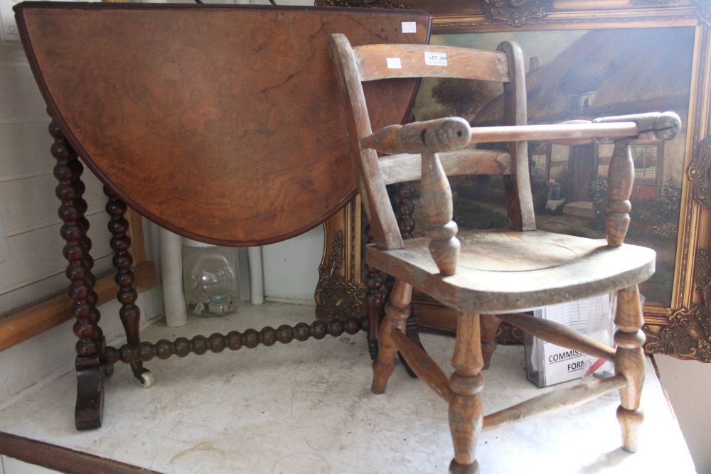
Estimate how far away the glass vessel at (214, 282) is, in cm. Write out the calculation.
Opposite edges: (210, 244), (210, 316)
Real size ≈ 28.3 cm
Apparent size = 316 − 244 = 72 px
Focal length ≈ 540 px
Depth = focal length × real size / apparent size = 540 × 28.3 / 72 = 212.2 cm
